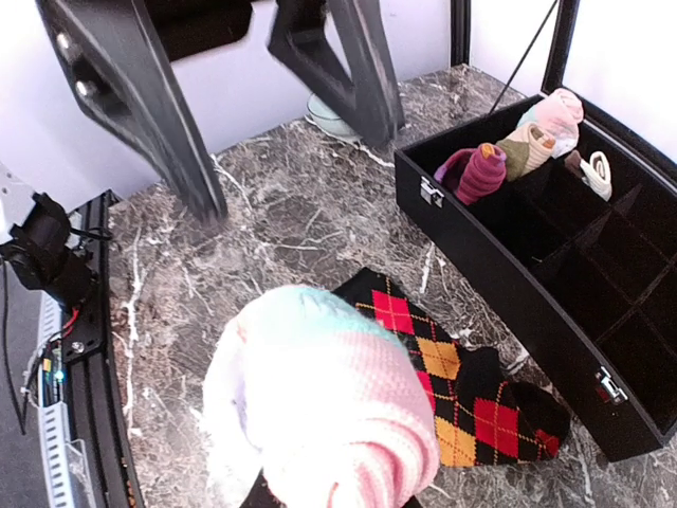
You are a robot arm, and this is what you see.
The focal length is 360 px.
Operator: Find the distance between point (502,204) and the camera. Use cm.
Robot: approximately 33.2 centimeters
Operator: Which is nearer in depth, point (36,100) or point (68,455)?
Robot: point (68,455)
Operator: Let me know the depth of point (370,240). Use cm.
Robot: approximately 38.4 centimeters
